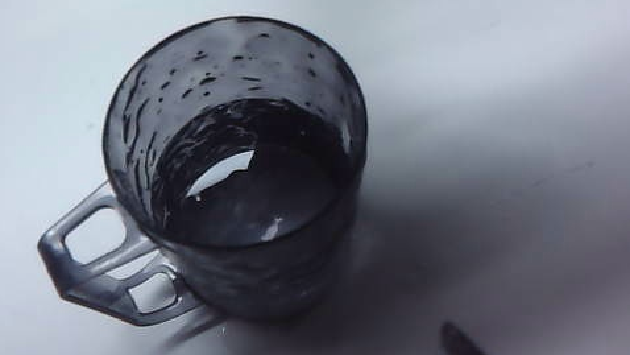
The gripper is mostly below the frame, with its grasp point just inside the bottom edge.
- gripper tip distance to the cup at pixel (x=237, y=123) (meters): 0.145
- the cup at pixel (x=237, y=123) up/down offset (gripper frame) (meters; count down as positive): 0.042
